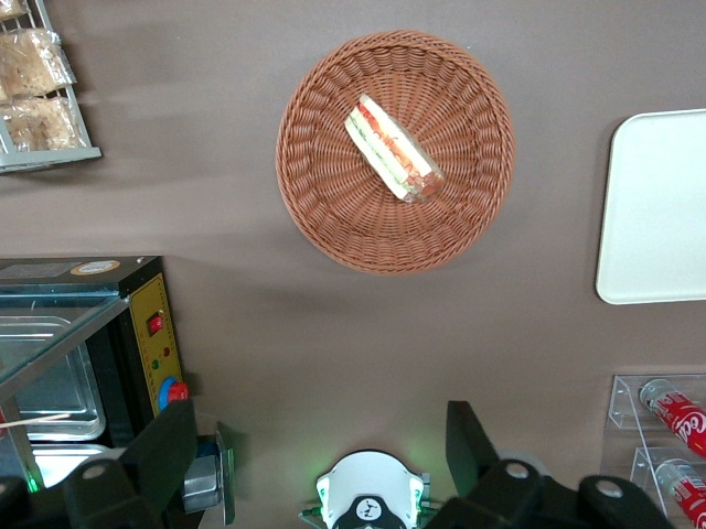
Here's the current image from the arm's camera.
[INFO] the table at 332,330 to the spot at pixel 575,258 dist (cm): 37.4
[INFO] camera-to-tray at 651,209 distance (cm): 58.8
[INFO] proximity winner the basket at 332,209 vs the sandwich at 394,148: sandwich
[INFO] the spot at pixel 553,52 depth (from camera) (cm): 53.1
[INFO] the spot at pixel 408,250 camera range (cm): 59.1
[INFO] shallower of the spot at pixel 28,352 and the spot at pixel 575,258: spot at pixel 28,352
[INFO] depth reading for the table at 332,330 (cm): 66.9
